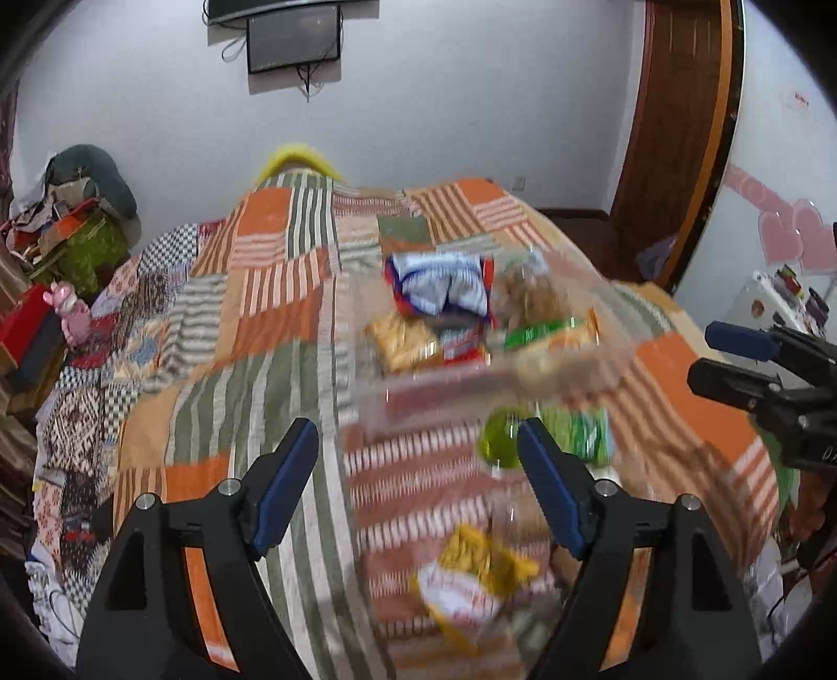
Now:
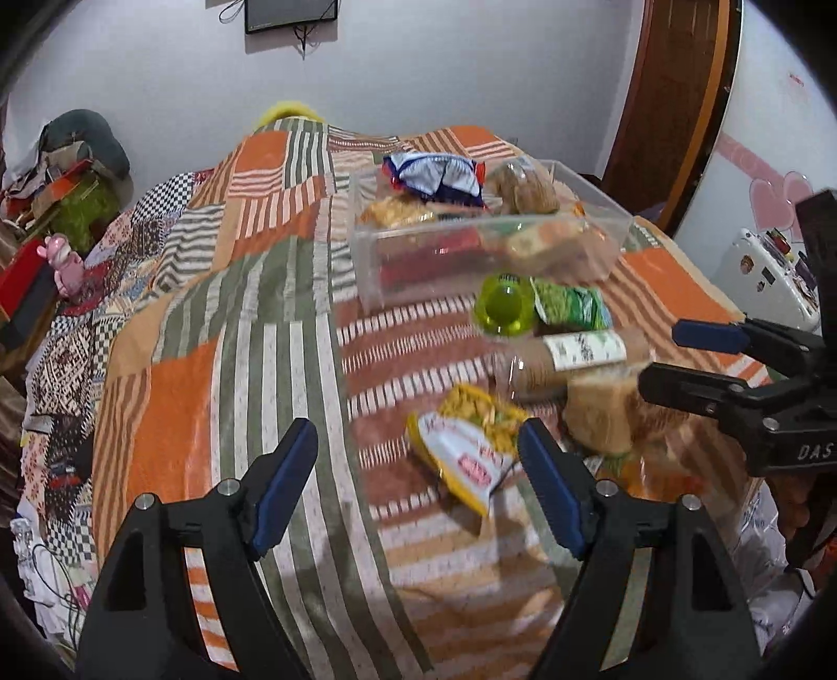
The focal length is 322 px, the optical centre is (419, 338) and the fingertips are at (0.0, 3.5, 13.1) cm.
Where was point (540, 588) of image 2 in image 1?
out of view
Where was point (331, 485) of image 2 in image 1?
[345, 607]
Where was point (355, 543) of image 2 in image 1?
[368, 652]
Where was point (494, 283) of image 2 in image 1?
[498, 424]
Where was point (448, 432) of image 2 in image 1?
[446, 587]
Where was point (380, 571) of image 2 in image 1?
[388, 673]
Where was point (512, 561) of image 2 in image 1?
[497, 671]
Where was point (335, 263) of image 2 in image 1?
[339, 376]
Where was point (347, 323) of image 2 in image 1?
[353, 449]
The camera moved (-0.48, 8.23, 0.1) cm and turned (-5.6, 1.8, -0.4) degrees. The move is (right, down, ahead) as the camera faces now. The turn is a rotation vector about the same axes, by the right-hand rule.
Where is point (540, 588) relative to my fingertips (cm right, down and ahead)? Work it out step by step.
In image 1: out of view, so can't triangulate
Estimated depth ≈ 12.0 cm
Right of the camera ≈ 6.2 cm
Down from the camera ≈ 13.0 cm
Offset = (right, down, depth) − fingertips = (6.2, 13.0, 12.0) − (0.0, 3.5, 13.1) = (6.2, 9.5, -1.1) cm
Between the fingers? no
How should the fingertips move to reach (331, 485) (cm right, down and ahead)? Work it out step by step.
In image 1: (345, 607)
Lens distortion: too large to triangulate
Estimated depth ≈ 18.0 cm
Right of the camera ≈ -5.4 cm
Down from the camera ≈ 9.2 cm
Offset = (right, down, depth) − fingertips = (-5.4, 9.2, 18.0) − (0.0, 3.5, 13.1) = (-5.4, 5.7, 4.9) cm
Between the fingers? no
